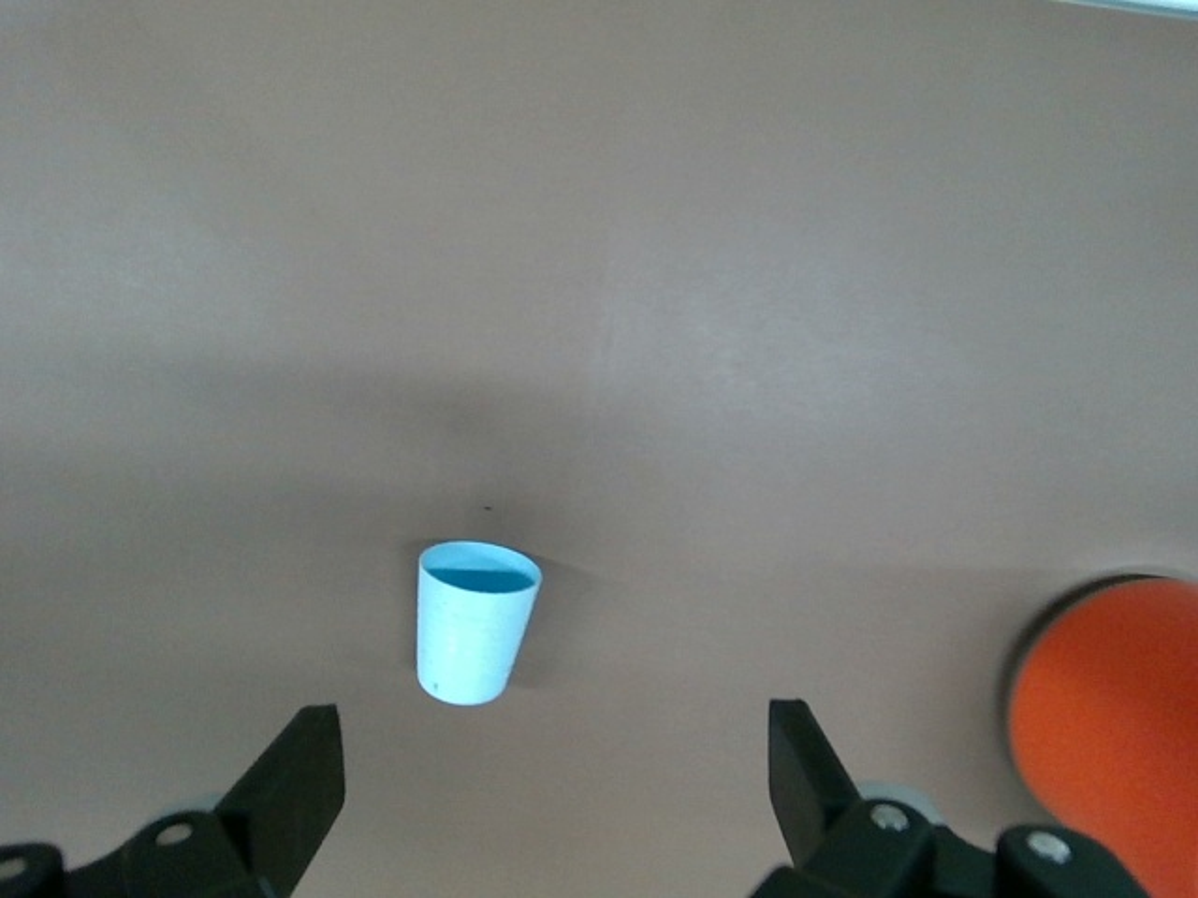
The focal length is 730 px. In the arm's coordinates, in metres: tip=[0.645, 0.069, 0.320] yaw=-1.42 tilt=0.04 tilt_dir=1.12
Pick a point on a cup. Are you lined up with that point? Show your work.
Cup: pixel (472, 623)
Where the gripper would land: (598, 497)
Offset right in the image ≈ -0.072 m
Offset up in the image ≈ -0.064 m
Image right, in the arm's axes = (cos(yaw), sin(yaw)) = (cos(-1.42), sin(-1.42)) = (0.150, -0.989)
Image up, in the arm's axes = (-sin(yaw), cos(yaw)) = (0.989, 0.150)
Move = offset right × image right + offset up × image up = -0.072 × (0.150, -0.989) + (-0.064) × (0.989, 0.150) = (-0.074, 0.062) m
Target = tip + move = (0.645, 0.069) + (-0.074, 0.062) = (0.571, 0.131) m
Distance to move = √((-0.074)² + 0.062²) = 0.097 m
Lined up (within 0.02 m)? 0.097 ≥ 0.02, so no
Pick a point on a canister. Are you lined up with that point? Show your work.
Canister: pixel (1118, 709)
Where the gripper would land: (598, 497)
Offset right in the image ≈ 0.286 m
Offset up in the image ≈ -0.106 m
Image right, in the arm's axes = (cos(yaw), sin(yaw)) = (cos(-1.42), sin(-1.42)) = (0.150, -0.989)
Image up, in the arm's axes = (-sin(yaw), cos(yaw)) = (0.989, 0.150)
Move = offset right × image right + offset up × image up = 0.286 × (0.150, -0.989) + (-0.106) × (0.989, 0.150) = (-0.062, -0.299) m
Target = tip + move = (0.645, 0.069) + (-0.062, -0.299) = (0.583, -0.230) m
Distance to move = √((-0.062)² + (-0.299)²) = 0.305 m
Lined up (within 0.02 m)? 0.305 ≥ 0.02, so no
